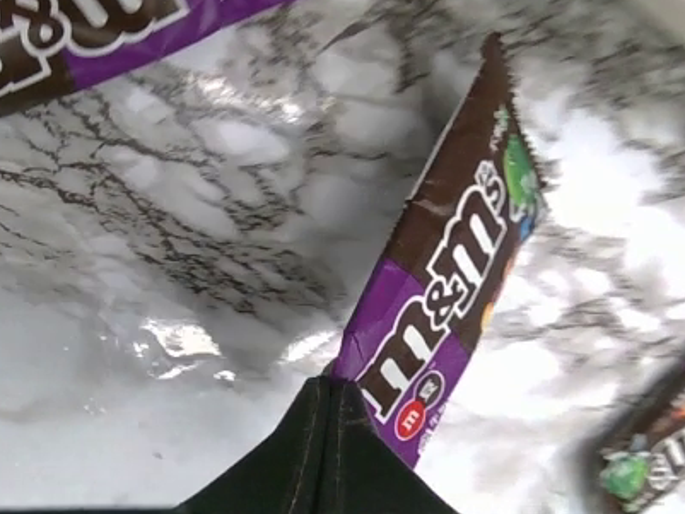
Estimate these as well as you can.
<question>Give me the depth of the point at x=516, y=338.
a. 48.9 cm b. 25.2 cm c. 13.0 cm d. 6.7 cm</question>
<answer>b</answer>
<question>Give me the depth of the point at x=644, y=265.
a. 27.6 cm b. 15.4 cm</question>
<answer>a</answer>
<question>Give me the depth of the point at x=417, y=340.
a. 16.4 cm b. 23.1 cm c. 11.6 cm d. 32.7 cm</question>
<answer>a</answer>
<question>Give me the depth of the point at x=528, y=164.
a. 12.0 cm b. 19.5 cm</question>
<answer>b</answer>
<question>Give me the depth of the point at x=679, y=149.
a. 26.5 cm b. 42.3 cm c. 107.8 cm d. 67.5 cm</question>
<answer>a</answer>
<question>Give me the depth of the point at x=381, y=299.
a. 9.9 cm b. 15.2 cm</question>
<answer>b</answer>
